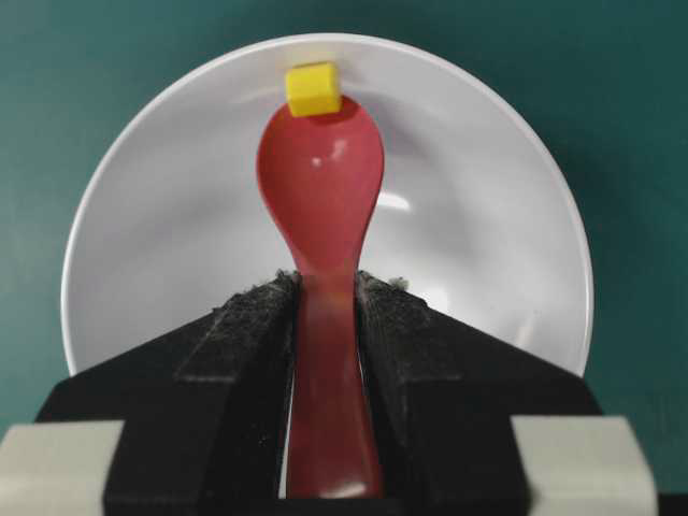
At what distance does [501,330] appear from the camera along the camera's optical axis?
0.761 feet

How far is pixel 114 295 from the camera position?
0.739 ft

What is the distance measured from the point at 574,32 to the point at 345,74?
100 mm

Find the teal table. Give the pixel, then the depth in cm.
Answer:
(63, 63), 29.0 cm

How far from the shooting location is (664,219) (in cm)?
25.4

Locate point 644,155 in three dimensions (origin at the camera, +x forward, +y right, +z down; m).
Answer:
(0.258, 0.112, -0.042)

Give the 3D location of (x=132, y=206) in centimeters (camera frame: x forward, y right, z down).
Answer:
(22.7, -6.7, -2.0)

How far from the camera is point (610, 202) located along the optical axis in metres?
0.257

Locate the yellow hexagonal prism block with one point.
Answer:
(314, 88)

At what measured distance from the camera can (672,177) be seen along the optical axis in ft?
0.839

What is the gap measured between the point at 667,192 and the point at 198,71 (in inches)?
6.74

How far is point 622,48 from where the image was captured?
263 mm

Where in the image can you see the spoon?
(320,195)

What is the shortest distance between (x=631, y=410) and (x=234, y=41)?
0.677 ft

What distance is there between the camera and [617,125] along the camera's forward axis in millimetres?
260

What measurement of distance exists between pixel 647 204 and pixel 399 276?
9.5 cm

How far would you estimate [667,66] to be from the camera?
260 mm

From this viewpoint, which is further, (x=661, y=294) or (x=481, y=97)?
(x=661, y=294)

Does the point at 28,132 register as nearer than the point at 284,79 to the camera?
No

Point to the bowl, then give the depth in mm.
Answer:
[160, 215], 234 mm
